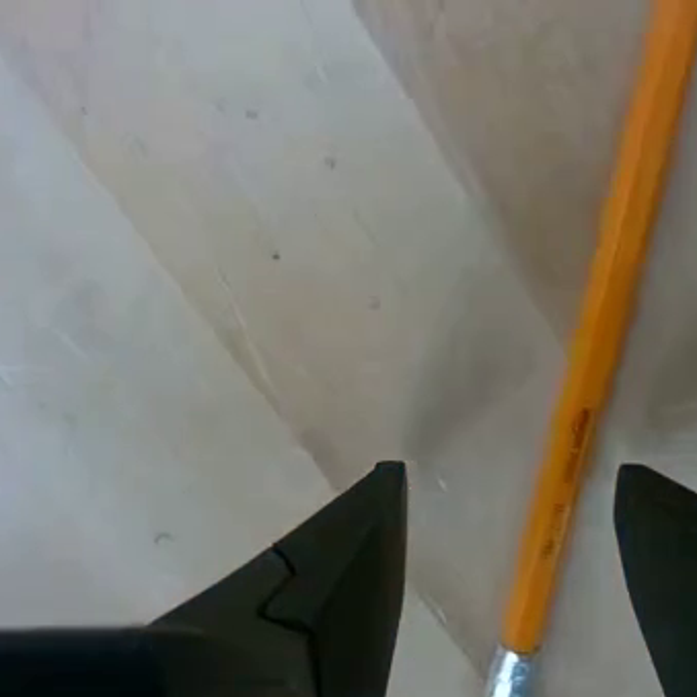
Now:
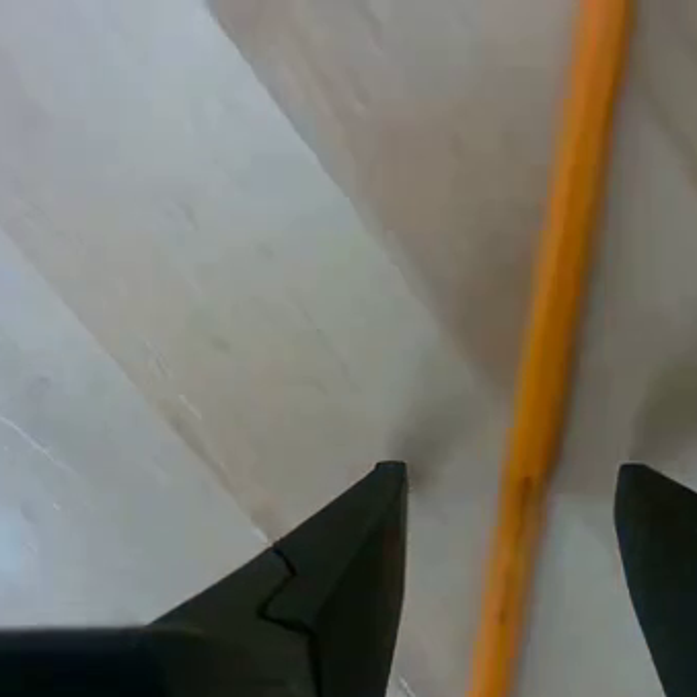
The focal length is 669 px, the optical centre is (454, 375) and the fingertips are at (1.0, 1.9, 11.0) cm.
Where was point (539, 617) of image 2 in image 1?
[581, 551]
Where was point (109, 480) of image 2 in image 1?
[156, 395]
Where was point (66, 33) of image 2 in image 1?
out of view
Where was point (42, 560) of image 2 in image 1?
[85, 477]
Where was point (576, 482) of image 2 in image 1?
[628, 415]
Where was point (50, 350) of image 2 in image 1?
[101, 257]
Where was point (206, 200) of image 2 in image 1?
[274, 103]
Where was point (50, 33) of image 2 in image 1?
out of view
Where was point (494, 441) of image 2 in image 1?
[548, 372]
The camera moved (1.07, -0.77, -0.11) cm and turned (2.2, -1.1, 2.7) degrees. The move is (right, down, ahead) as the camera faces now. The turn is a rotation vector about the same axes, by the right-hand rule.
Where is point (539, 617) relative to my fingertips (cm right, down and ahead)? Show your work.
In image 1: (581, 551)
Lens distortion: small
Without the rotation = (581, 551) rotated by (-2.2, 1.1, -2.7) degrees = (605, 573)
Shift in x = 605 - 539 = 66 px
Pixels from centre = 605 - 454 = 151 px
Depth = (focal length × move right - pixels from centre × move ahead) / shift = (669 × 1.07 - 151 × (-0.11)) / 66 = (715.83 - (-16.61)) / 66 = 732.44 / 66 = 11.1 cm
Right of the camera = (x - centre x) × depth / focal length = (539 - 454) × 11.1 / 669 = 1.4 cm
Down from the camera = (y - centre y) × depth / focal length = (617 - 375) × 11.1 / 669 = 4.0 cm
From the fingertips = (right, down, depth) - fingertips = (1.4, 4.0, 11.1) - (1.0, 1.9, 11.0) = (0.4, 2.1, 0.1) cm
If I closed now, would that point be between the fingertips? no
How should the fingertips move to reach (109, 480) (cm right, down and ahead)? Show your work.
In image 1: (156, 395)
Lens distortion: small
Without the rotation = (156, 395) rotated by (-2.2, 1.1, -2.7) degrees = (172, 434)
Shift in x = 172 - 109 = 63 px
Pixels from centre = 172 - 454 = -282 px
Depth = (focal length × move right - pixels from centre × move ahead) / shift = (669 × 1.07 - (-282) × (-0.11)) / 63 = (715.83 - 31.02) / 63 = 684.81 / 63 = 10.9 cm
Right of the camera = (x - centre x) × depth / focal length = (109 - 454) × 10.9 / 669 = -5.6 cm
Down from the camera = (y - centre y) × depth / focal length = (480 - 375) × 10.9 / 669 = 1.7 cm
From the fingertips = (right, down, depth) - fingertips = (-5.6, 1.7, 10.9) - (1.0, 1.9, 11.0) = (-6.6, -0.2, -0.1) cm
If I closed now, would that point be between the fingertips? no
